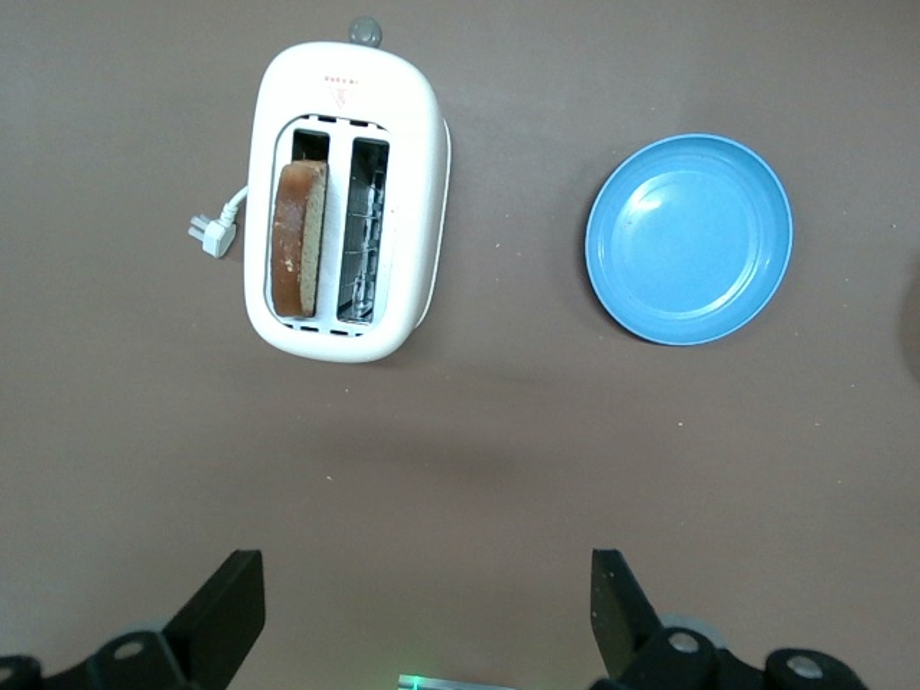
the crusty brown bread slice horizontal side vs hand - Left.
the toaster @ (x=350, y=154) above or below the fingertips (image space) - Above.
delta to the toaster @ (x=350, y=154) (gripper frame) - 7.0 centimetres left, 17.9 centimetres up and 23.9 centimetres forward.
